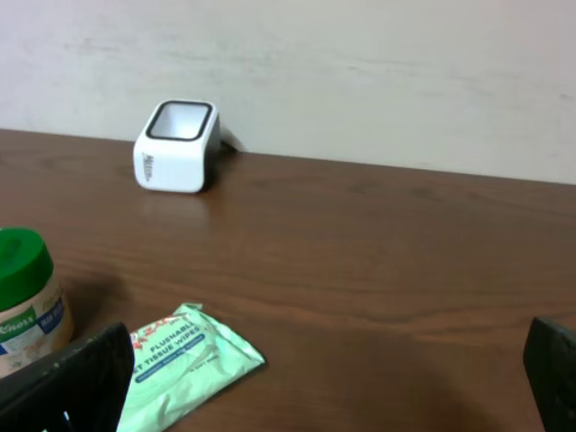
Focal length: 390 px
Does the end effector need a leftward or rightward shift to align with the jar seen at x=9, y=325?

Left.

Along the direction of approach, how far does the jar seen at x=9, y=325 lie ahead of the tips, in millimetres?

~112 millimetres.

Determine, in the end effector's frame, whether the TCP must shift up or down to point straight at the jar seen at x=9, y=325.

Down.

